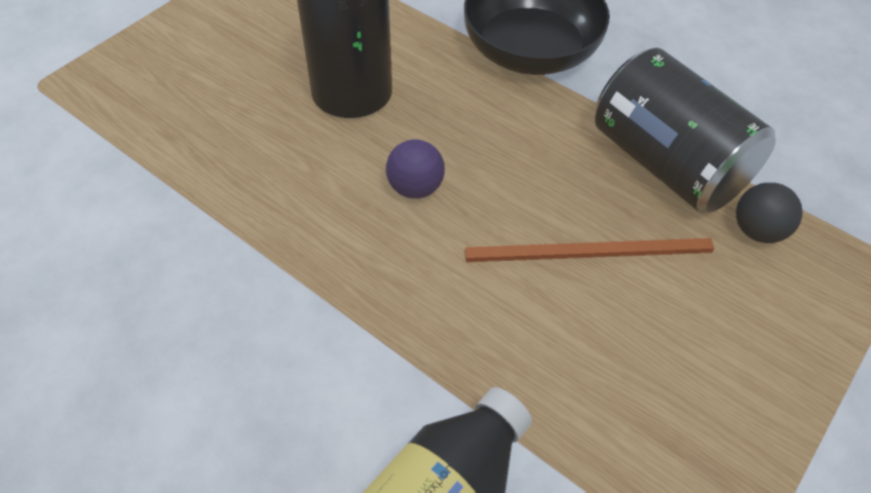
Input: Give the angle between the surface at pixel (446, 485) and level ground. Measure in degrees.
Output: 13°
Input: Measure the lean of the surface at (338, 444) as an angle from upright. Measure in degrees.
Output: 90°
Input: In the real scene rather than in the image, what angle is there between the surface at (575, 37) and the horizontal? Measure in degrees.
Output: 1°
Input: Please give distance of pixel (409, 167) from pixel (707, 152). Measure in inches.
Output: 8 inches
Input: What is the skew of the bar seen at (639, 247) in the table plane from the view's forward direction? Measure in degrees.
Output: 85°
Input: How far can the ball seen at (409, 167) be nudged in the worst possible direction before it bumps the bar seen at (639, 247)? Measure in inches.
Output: 2 inches
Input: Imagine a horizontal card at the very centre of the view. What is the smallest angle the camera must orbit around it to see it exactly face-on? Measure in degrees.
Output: 36°
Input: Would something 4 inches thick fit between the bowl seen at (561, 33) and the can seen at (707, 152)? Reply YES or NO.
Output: NO
